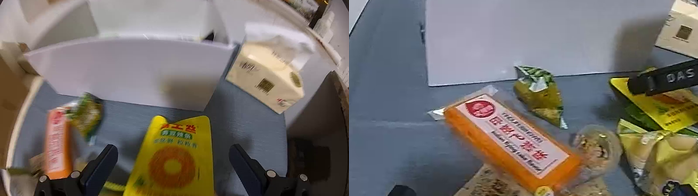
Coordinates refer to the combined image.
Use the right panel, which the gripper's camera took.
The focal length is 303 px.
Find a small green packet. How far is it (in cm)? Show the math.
Position in the image: (538, 93)
Endpoints: (522, 103), (559, 91)
Size in the image = √((559 − 522)² + (103 − 91)²) = 39 px
Physical size ≈ 3.9 cm
Distance = focal length × physical size ÷ size in the image = 303 × 3.9 ÷ 39 = 30.3 cm
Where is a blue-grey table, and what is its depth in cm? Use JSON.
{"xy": [379, 133], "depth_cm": 24.8}
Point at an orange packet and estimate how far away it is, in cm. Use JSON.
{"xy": [511, 143], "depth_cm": 25.1}
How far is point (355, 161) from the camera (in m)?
0.221
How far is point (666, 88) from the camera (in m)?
0.235
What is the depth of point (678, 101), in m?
0.304
